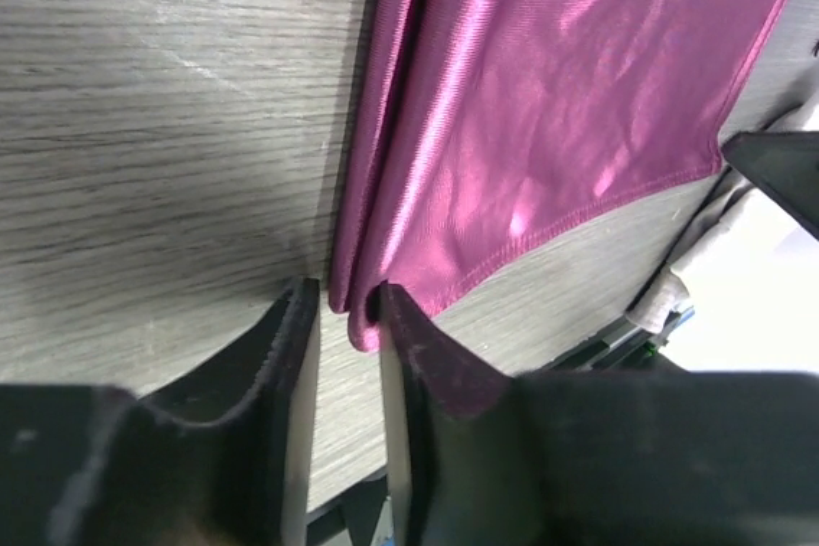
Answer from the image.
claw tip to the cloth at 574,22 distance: 106 millimeters
